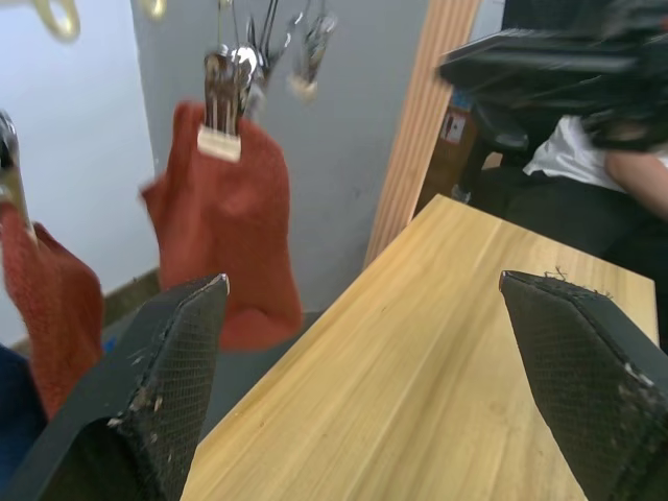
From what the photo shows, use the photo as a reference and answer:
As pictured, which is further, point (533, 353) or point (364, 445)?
point (364, 445)

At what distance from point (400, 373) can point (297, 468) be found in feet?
0.375

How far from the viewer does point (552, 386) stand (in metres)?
0.081

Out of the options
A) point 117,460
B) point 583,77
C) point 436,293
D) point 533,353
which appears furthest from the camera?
point 436,293

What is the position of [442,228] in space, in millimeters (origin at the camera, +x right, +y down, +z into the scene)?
(142, -24, 520)

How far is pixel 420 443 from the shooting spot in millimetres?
293

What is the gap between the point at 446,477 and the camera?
10.84 inches

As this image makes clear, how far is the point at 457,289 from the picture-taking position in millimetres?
432

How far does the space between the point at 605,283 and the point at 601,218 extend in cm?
51.4

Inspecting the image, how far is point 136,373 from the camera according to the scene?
0.202 ft

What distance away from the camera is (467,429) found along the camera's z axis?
307 mm

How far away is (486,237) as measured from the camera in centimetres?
51.9

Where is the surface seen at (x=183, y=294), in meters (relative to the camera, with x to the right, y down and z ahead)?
(-0.030, 0.010, 0.083)

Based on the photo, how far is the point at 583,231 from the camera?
0.888 m

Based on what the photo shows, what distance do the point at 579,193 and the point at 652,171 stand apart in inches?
5.39

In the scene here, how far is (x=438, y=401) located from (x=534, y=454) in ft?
0.254

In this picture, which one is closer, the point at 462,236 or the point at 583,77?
the point at 583,77

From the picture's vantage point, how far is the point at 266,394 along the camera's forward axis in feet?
1.008

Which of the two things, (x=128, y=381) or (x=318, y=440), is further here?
(x=318, y=440)

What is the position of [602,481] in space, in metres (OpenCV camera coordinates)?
(0.046, 0.040, 0.067)

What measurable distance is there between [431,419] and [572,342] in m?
0.263

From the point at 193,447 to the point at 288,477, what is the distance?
214 mm

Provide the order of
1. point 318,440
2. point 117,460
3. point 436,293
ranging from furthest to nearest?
point 436,293, point 318,440, point 117,460
